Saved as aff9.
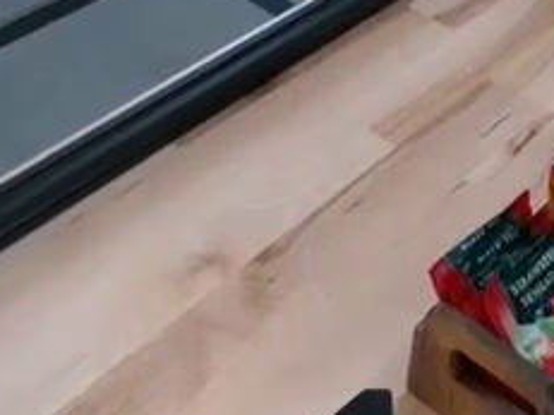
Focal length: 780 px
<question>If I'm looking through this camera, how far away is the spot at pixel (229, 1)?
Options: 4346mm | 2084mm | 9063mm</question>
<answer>2084mm</answer>
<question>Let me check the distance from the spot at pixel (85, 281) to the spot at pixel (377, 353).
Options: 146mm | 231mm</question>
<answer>146mm</answer>
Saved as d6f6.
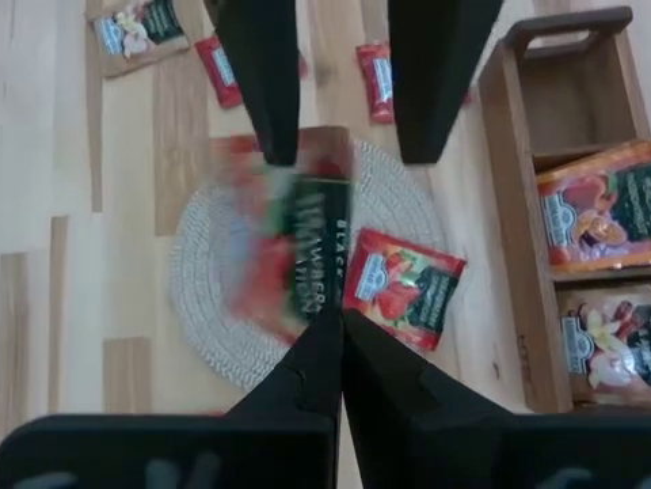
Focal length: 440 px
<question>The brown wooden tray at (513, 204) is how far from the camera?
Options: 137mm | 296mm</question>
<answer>296mm</answer>
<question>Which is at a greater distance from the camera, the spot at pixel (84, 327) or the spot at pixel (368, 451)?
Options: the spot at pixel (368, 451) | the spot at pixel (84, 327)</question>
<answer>the spot at pixel (84, 327)</answer>
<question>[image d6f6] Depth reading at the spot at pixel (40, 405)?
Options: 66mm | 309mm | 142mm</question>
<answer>309mm</answer>
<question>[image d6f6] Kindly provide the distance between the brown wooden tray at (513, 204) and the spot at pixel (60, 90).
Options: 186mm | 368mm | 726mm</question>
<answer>368mm</answer>
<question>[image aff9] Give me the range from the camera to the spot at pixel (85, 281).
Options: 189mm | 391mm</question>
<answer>391mm</answer>
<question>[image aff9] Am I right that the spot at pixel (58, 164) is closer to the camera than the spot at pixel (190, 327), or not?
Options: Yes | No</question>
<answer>No</answer>
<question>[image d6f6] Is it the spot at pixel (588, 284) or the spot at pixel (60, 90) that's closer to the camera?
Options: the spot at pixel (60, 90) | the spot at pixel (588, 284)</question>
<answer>the spot at pixel (588, 284)</answer>
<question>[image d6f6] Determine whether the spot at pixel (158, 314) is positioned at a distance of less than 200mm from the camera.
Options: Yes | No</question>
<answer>No</answer>
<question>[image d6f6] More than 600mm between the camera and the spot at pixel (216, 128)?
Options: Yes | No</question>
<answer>No</answer>
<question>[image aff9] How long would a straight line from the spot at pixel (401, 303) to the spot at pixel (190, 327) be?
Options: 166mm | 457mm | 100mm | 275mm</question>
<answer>100mm</answer>
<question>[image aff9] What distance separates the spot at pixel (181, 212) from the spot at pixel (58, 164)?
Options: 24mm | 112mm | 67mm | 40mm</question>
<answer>67mm</answer>
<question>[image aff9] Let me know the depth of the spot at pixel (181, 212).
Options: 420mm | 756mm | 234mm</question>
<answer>420mm</answer>
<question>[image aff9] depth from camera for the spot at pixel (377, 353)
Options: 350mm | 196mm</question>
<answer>350mm</answer>
